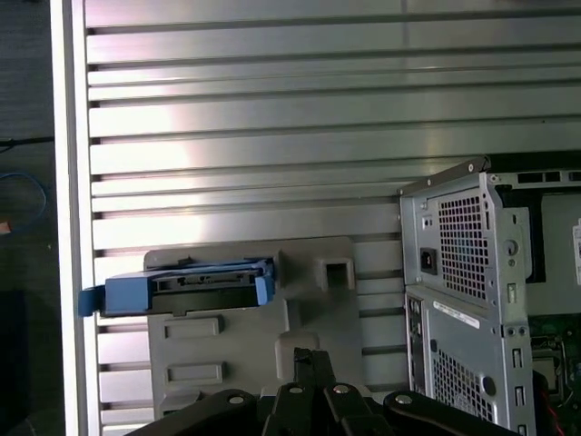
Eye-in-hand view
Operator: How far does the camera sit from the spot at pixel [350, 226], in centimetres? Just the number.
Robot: 38.3
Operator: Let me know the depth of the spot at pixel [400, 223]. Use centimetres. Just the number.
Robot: 37.9
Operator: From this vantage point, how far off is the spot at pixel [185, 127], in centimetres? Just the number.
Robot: 38.3
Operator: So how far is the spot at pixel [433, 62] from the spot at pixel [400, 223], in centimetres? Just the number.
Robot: 18.3
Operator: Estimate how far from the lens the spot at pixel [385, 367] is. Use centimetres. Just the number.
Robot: 37.8
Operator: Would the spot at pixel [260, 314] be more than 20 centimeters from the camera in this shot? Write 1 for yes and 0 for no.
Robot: 1
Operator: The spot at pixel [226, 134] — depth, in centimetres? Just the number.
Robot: 38.4
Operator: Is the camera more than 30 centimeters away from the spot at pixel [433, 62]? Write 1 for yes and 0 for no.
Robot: 1
